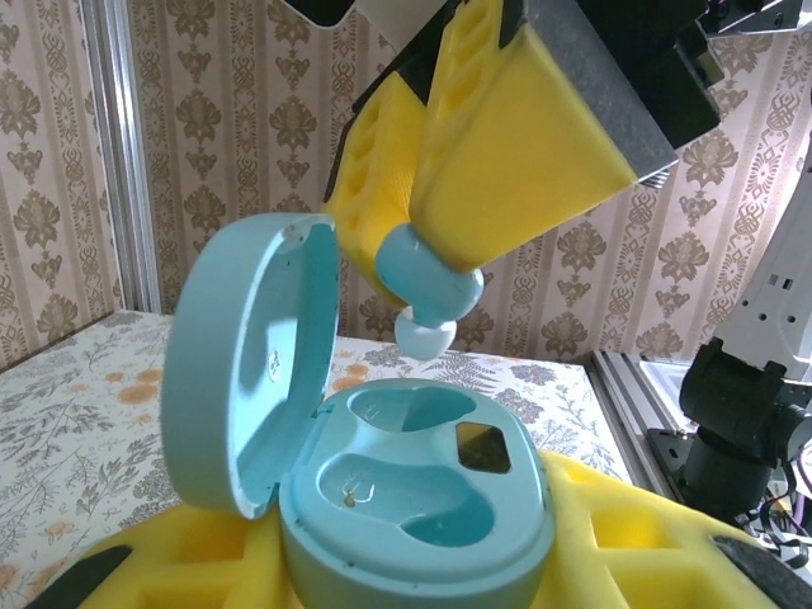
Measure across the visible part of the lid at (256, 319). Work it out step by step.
Real span: about 3.8 cm
Edge pixels: (213, 510), (281, 213)
Span in pixels = sqrt((281 - 213)^2 + (510 - 213)^2) = 305 px
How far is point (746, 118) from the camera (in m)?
0.622
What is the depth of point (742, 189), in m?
0.650
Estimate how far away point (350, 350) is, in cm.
69.2
